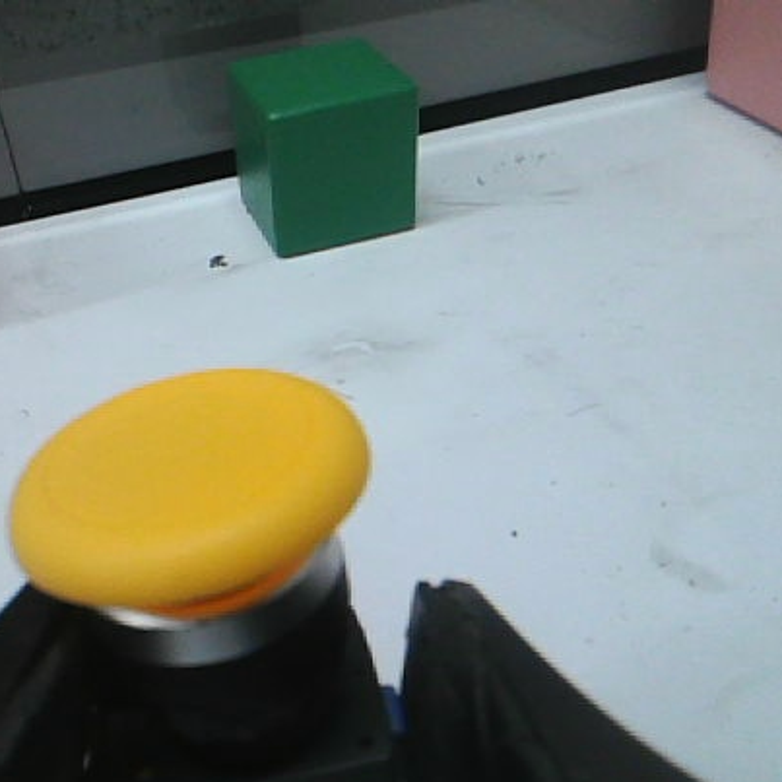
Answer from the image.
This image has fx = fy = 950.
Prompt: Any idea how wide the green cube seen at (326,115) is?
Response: About 6.0 cm.

